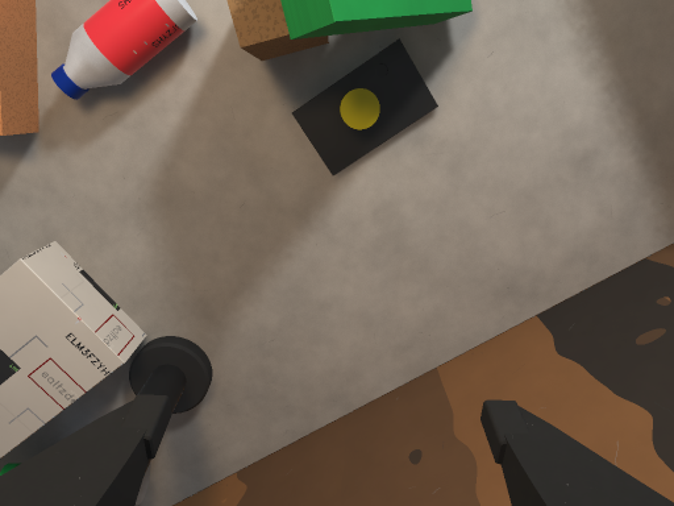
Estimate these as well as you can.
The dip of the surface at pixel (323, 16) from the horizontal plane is 39°.
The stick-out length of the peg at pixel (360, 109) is 2.6 cm.
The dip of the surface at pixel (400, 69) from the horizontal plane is 0°.
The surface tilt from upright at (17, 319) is 90°.
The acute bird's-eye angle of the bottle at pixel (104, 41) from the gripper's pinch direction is 37°.
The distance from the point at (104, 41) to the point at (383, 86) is 25.4 cm.
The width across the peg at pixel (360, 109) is 3.7 cm.
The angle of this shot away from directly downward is 16°.
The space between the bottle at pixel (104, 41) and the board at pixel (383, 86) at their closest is 11.8 cm.
